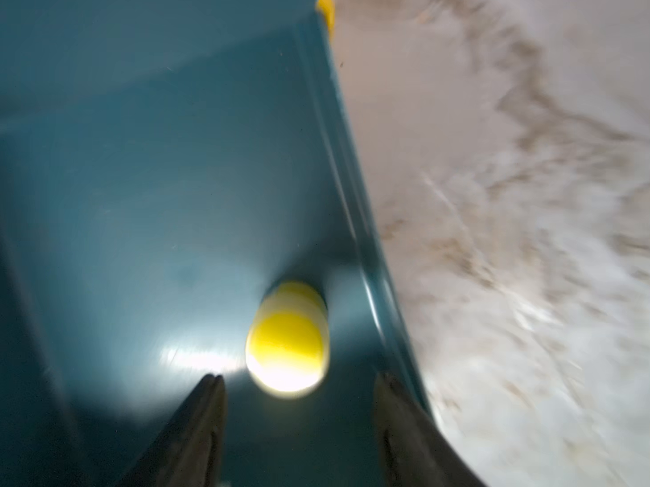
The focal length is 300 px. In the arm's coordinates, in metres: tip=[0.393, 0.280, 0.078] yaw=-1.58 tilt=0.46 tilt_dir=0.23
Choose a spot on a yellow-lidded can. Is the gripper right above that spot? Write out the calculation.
Yellow-lidded can: pixel (290, 333)
Spot straight below the gripper: (308, 357)
Gap right in the picture: about -0.007 m
Gap up in the picture: about 0.007 m
Picture right, in the arm's axes = (cos(yaw), sin(yaw)) = (cos(-1.58), sin(-1.58)) = (-0.009, -1.000)
Picture up, in the arm's axes = (-sin(yaw), cos(yaw)) = (1.000, -0.009)
Move = gap right * picture right + gap up * picture up = -0.007 * (-0.009, -1.000) + 0.007 * (1.000, -0.009) = (0.007, 0.007) m
Target = tip + move = (0.393, 0.280) + (0.007, 0.007) = (0.400, 0.287) m
Length of the move = sqrt(0.007^2 + 0.007^2) = 0.010 m
Lined up (within 0.02 m)? 0.010 < 0.02, so yes
